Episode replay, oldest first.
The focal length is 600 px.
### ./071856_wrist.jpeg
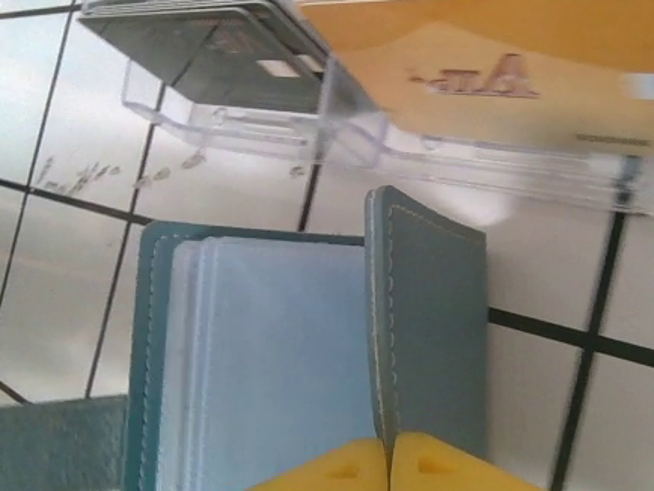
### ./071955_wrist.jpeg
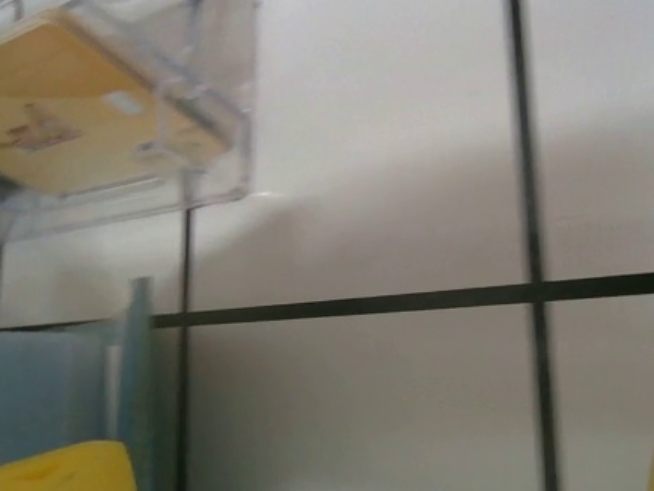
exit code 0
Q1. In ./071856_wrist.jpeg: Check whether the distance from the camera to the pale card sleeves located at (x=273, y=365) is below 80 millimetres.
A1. no

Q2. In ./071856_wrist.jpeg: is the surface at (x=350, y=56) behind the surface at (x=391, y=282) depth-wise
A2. yes

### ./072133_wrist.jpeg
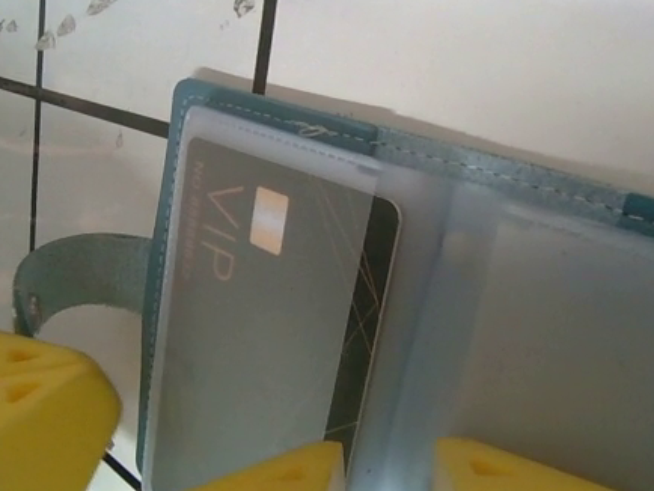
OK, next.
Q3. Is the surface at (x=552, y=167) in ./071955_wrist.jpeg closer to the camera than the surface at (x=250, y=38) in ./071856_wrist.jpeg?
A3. yes

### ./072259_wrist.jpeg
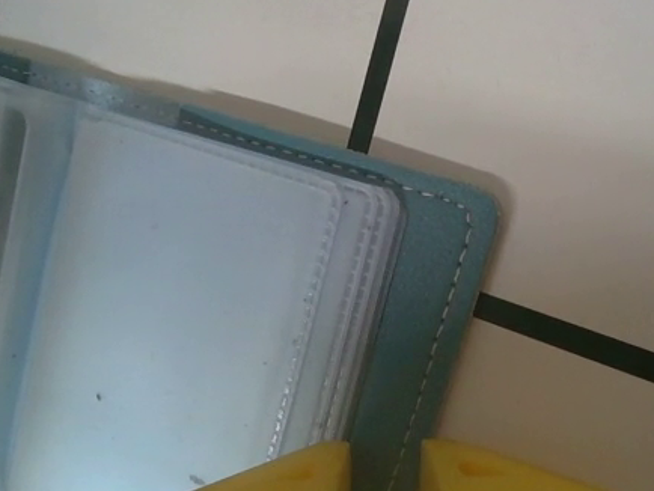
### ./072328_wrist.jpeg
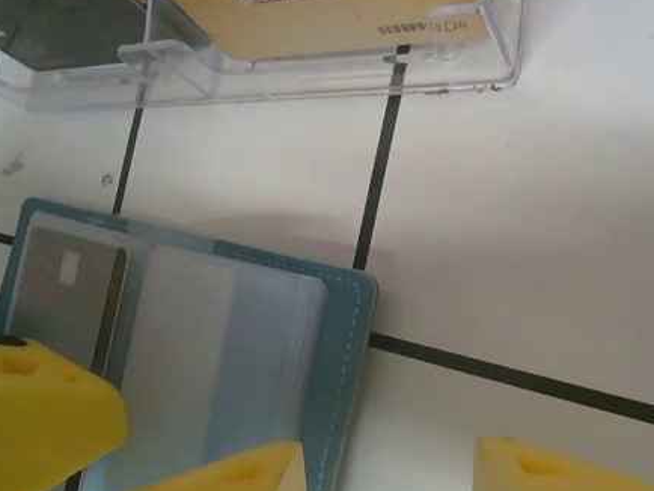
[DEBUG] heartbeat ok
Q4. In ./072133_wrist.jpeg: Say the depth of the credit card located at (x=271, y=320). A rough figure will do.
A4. 111 millimetres

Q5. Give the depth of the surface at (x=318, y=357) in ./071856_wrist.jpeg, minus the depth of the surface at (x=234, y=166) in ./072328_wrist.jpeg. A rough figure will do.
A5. -75 millimetres

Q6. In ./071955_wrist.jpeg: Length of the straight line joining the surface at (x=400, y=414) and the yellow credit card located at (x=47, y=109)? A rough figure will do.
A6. 119 millimetres

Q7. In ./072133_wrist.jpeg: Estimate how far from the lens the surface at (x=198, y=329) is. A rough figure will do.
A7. 127 millimetres

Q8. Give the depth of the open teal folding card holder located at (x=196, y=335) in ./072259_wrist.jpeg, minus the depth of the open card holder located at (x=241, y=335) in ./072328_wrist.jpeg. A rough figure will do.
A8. -66 millimetres

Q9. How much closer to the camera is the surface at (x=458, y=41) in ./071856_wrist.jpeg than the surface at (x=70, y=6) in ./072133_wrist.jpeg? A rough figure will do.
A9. 50 millimetres

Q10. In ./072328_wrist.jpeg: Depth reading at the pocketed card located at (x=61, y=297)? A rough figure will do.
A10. 206 millimetres

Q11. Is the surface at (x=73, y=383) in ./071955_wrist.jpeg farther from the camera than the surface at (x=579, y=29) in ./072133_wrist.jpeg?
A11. yes

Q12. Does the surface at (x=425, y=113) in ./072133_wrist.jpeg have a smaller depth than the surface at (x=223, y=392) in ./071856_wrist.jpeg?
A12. yes

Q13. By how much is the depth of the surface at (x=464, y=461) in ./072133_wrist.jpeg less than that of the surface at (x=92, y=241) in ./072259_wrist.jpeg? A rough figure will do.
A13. 28 millimetres

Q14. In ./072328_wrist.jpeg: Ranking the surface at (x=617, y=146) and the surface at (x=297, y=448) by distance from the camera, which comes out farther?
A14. the surface at (x=617, y=146)

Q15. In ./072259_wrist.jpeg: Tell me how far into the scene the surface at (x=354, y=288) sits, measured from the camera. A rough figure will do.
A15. 86 millimetres

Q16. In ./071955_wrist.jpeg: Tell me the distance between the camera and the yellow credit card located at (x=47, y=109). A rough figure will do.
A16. 161 millimetres

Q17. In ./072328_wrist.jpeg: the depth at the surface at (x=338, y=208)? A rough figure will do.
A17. 167 millimetres

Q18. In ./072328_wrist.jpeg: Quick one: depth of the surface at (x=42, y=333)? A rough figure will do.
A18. 208 millimetres

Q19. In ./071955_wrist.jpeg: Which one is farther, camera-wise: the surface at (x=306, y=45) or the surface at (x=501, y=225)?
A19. the surface at (x=306, y=45)

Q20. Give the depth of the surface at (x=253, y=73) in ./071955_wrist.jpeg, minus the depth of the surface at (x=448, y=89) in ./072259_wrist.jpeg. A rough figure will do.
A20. 82 millimetres

